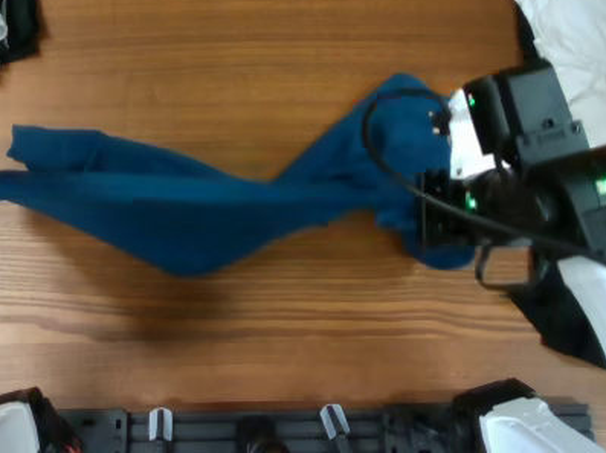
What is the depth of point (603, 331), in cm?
43.5
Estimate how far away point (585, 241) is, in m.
0.41
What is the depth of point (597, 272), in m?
0.41
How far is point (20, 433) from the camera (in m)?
0.65
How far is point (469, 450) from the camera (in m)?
0.71
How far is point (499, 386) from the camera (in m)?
0.71
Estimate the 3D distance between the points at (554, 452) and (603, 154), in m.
0.28
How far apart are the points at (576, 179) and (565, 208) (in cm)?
1.9
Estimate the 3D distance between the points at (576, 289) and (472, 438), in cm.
31.7
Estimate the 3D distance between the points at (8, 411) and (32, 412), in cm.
3.5
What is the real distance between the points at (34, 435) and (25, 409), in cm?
2.8
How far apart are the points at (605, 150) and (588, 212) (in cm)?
4.8
